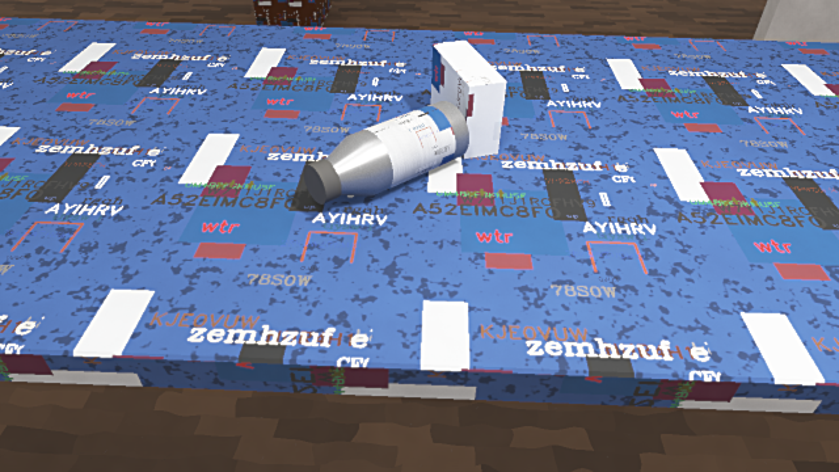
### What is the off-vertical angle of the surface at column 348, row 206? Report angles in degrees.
90

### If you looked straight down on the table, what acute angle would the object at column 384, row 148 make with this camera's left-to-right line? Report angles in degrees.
40

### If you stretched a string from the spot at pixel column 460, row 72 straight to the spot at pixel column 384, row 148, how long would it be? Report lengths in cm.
9.9

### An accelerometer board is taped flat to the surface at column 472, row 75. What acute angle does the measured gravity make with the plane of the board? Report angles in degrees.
89

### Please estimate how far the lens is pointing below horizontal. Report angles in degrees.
39

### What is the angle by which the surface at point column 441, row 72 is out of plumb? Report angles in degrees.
0

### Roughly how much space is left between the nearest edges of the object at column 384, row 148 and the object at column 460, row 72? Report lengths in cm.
0.5

